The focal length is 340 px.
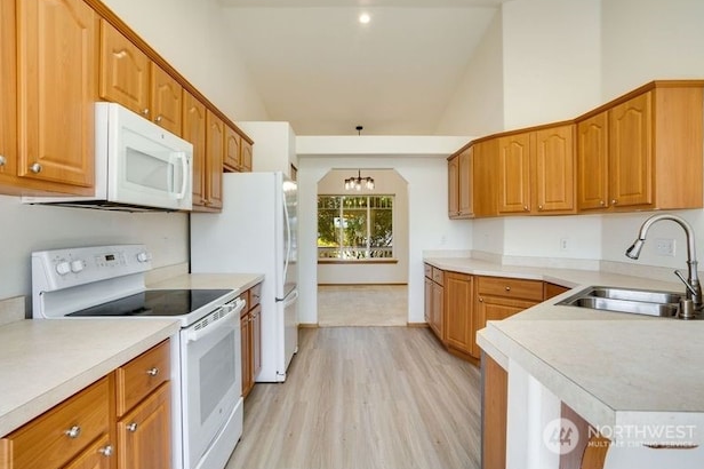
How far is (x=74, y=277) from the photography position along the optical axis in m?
1.56

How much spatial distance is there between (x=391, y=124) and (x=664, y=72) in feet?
13.5

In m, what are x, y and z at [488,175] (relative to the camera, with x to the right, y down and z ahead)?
(1.35, -0.58, 3.36)

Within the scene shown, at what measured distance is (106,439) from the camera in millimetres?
1030

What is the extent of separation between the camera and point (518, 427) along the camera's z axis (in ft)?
3.29

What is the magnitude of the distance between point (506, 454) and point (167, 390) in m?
1.26

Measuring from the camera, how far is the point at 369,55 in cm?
422

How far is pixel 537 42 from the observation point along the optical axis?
332 cm

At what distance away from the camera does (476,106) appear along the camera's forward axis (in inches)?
163

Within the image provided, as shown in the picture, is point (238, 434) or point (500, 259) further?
point (500, 259)

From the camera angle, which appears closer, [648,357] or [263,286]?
[648,357]

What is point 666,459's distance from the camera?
0.66 m

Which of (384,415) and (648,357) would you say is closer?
(648,357)

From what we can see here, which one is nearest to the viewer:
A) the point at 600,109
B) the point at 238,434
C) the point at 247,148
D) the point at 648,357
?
the point at 648,357

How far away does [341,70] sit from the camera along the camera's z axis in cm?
452

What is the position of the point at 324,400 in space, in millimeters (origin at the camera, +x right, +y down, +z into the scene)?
(-208, 1245, 2569)

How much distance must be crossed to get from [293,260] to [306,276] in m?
1.25

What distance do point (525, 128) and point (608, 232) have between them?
3.80ft

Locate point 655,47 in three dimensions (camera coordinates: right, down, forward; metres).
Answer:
(2.16, -1.33, 2.42)

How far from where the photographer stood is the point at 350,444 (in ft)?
6.72

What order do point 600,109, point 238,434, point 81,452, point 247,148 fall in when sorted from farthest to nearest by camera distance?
1. point 247,148
2. point 600,109
3. point 238,434
4. point 81,452

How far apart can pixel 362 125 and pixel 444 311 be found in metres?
3.84

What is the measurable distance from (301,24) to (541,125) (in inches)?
106
